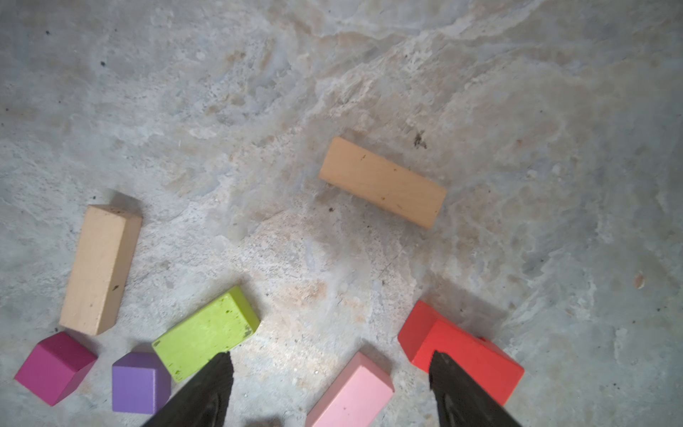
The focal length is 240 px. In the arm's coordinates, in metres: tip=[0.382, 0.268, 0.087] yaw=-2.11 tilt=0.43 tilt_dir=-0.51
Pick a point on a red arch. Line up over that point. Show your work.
Red arch: at (458, 343)
Where the gripper would land: (329, 303)
Gap right in the picture ≈ 0.074 m
Gap up in the picture ≈ -0.012 m
Picture right, in the arm's axes = (cos(yaw), sin(yaw)) = (cos(-2.11), sin(-2.11)) = (-0.513, -0.858)
Picture up, in the arm's axes = (-sin(yaw), cos(yaw)) = (0.858, -0.513)
Move = gap right × picture right + gap up × picture up = 0.074 × (-0.513, -0.858) + (-0.012) × (0.858, -0.513) = (-0.048, -0.057) m
Goal = tip + move = (0.382, 0.268) + (-0.048, -0.057) = (0.334, 0.211) m
Length of the move = √((-0.048)² + (-0.057)²) = 0.075 m
Already lined up (within 0.02 m)? 0.075 ≥ 0.02, so no
